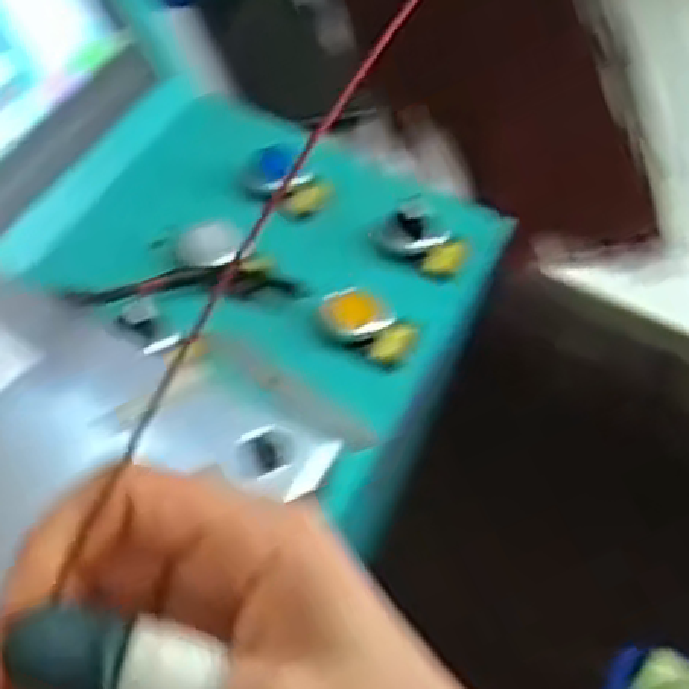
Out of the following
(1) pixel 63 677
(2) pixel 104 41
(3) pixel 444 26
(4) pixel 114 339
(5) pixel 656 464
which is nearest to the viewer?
(1) pixel 63 677

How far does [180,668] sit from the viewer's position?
10.85 inches

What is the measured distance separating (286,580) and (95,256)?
41.3cm

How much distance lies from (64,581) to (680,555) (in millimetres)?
1122

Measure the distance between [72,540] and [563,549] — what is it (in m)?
1.129

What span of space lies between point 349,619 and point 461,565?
113.2 centimetres

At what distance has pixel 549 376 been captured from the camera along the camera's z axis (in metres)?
1.322

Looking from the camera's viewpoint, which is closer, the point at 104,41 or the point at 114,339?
the point at 114,339

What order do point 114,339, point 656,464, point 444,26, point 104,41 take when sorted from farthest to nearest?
point 656,464 > point 444,26 > point 104,41 > point 114,339

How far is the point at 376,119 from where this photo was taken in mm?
758

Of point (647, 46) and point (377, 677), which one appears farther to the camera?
point (647, 46)

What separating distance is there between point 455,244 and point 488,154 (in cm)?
19.2

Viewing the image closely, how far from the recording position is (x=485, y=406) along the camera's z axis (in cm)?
136.4

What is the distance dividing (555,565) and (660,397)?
0.736ft

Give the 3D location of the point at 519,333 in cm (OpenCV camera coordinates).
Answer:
(18.7, -1.3, 133.1)

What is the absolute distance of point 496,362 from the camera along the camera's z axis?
1.348m

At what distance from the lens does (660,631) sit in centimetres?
132.2

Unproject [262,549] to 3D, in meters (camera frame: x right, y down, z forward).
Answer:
(-0.020, 0.049, 0.290)

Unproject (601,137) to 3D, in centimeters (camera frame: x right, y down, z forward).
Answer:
(16.0, -13.1, 76.9)

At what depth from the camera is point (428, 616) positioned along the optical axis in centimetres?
141.1

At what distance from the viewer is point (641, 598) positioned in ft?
4.371

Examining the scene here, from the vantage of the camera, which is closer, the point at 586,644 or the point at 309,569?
the point at 309,569

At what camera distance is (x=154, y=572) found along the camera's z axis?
0.302m
